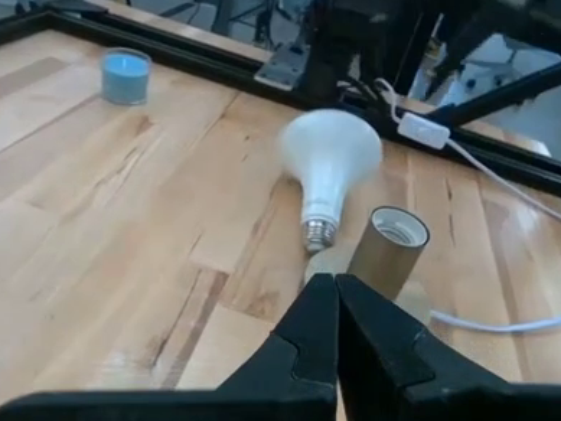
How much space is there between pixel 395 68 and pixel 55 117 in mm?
583

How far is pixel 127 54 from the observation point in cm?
52.2

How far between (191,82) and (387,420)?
1.881ft

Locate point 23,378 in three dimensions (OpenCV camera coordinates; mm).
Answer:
(-135, 88, 245)

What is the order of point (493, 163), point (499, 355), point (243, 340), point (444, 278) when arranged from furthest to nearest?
point (493, 163)
point (444, 278)
point (499, 355)
point (243, 340)

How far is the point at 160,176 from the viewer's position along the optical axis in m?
0.416

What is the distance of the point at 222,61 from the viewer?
64.3 cm

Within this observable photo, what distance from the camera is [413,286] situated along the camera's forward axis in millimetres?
352

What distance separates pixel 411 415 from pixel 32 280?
11.69 inches

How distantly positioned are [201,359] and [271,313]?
6.1cm

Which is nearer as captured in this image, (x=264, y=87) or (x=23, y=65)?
(x=23, y=65)

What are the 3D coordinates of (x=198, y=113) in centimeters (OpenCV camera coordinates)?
(-9.2, -10.9, 52.9)

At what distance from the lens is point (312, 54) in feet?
1.882

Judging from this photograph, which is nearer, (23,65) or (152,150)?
(152,150)

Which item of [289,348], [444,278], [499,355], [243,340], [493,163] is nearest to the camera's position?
[289,348]

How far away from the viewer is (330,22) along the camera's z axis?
53.2cm

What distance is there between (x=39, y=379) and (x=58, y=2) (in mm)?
587

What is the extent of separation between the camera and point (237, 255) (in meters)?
0.359

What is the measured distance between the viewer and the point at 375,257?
0.299 m

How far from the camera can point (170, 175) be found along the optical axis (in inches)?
16.61

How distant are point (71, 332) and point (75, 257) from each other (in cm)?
6.3

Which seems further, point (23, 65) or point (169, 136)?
point (23, 65)

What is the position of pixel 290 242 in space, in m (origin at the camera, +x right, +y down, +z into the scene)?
(0.008, 0.027, 0.387)
